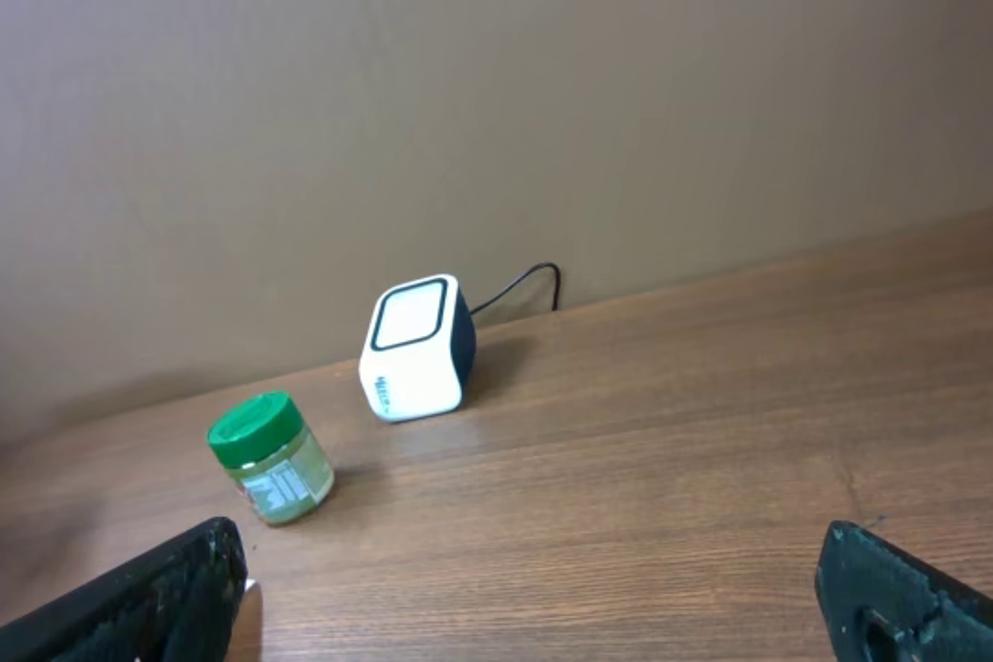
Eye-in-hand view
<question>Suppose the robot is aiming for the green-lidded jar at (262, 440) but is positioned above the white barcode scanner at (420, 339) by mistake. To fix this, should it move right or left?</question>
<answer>left</answer>
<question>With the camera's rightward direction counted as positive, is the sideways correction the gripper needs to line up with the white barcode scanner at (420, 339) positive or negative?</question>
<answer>negative</answer>
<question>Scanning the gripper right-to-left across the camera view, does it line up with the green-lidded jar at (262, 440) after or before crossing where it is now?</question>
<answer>after</answer>
